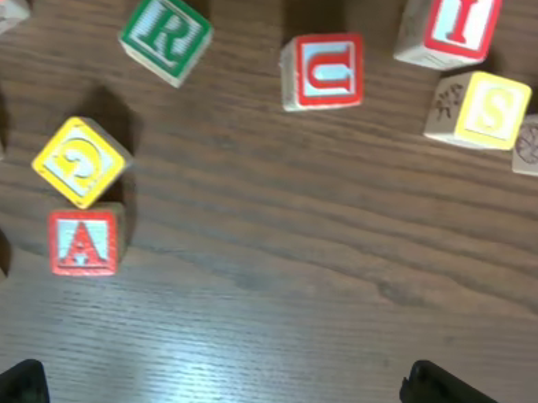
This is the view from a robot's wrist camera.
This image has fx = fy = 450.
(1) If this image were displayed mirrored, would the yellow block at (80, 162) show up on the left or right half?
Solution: right
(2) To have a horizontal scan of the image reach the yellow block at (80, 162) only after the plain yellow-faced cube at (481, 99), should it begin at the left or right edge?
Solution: right
